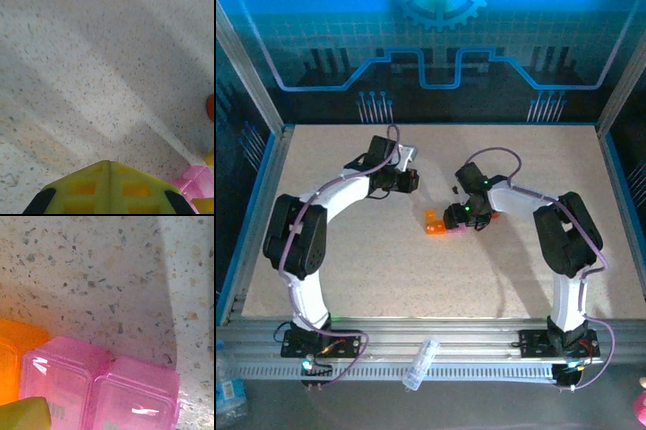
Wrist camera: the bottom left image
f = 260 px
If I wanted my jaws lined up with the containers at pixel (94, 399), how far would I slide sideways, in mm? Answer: 13 to the left
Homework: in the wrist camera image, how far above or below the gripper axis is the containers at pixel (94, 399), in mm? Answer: 8 up
